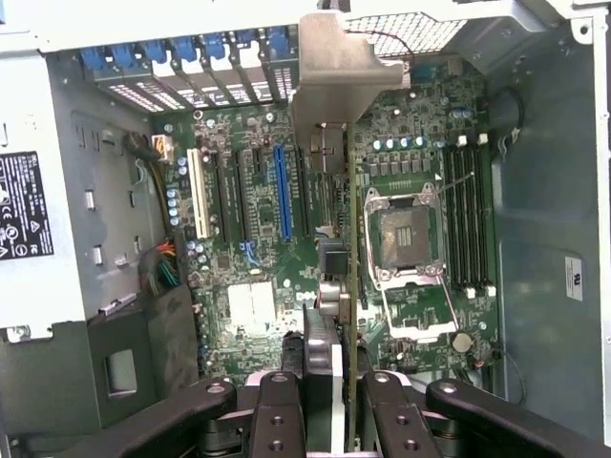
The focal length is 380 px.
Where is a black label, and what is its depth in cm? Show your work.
Position in the image: (24, 217)
Edge pixels: (15, 154), (27, 257)
Size in the image = sqrt((27 - 15)^2 + (257 - 154)^2) = 104 px
Actual size: about 6.4 cm
Depth = focal length * actual size / size in the image = 380 * 6.4 / 104 = 23.4 cm
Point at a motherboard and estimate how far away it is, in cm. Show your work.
Position in the image: (251, 205)
Edge pixels: (185, 239), (490, 213)
Size in the image = sqrt((490 - 185)^2 + (239 - 213)^2) = 306 px
Actual size: about 30.5 cm
Depth = focal length * actual size / size in the image = 380 * 30.5 / 306 = 37.9 cm
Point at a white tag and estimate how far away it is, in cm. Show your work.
Position in the image: (574, 277)
Edge pixels: (574, 258), (574, 299)
Size in the image = 299 - 258 = 41 px
Actual size: about 3.0 cm
Depth = focal length * actual size / size in the image = 380 * 3.0 / 41 = 27.8 cm
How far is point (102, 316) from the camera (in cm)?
25.0
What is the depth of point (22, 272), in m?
0.232
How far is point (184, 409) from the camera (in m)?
0.089
